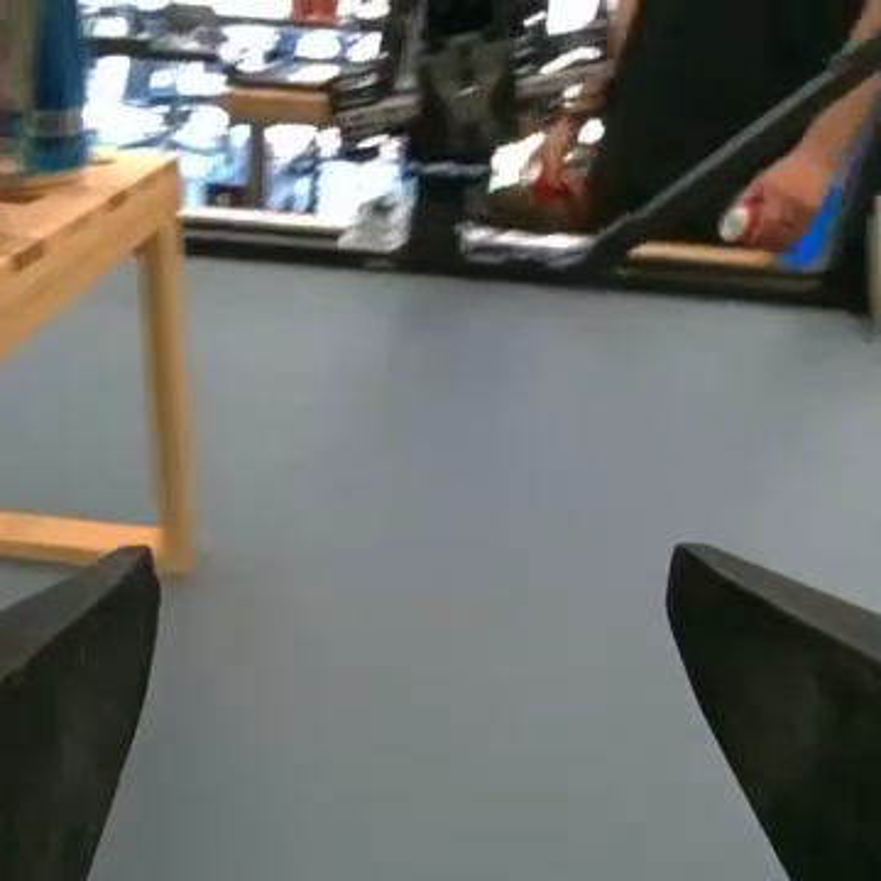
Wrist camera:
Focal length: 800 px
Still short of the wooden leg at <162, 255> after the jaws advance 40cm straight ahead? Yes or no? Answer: No.
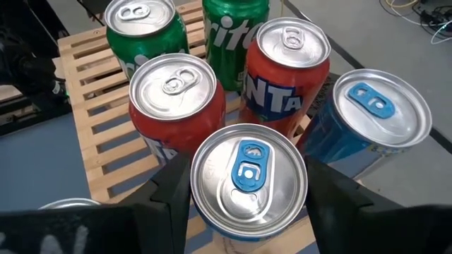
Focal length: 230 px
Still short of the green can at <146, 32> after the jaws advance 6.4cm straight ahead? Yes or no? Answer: Yes.
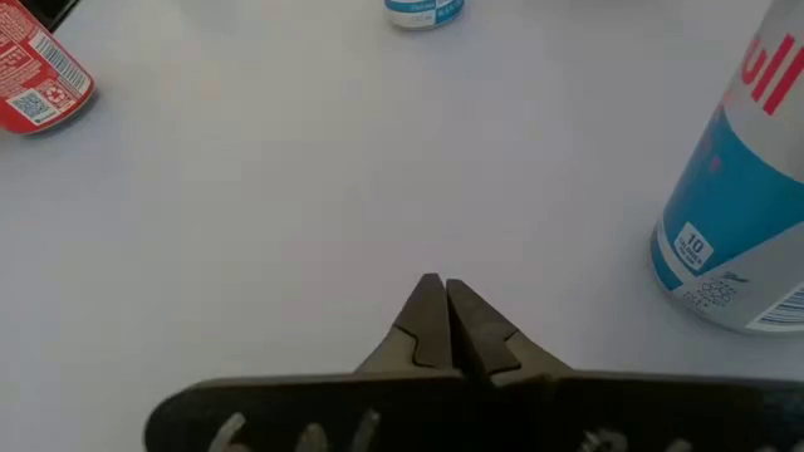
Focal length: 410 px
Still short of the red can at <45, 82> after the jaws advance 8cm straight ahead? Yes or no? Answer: Yes.
